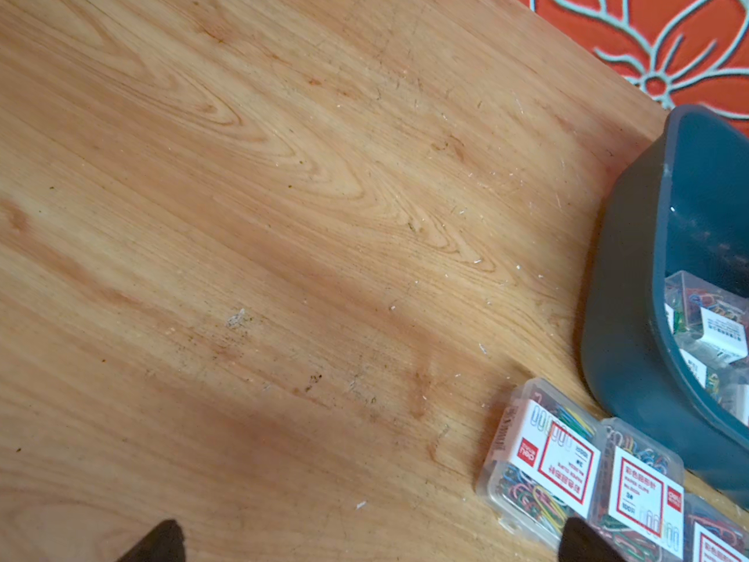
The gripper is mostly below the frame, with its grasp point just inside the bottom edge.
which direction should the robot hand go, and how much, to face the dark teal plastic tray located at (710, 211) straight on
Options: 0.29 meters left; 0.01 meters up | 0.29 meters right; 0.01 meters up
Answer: 0.29 meters right; 0.01 meters up
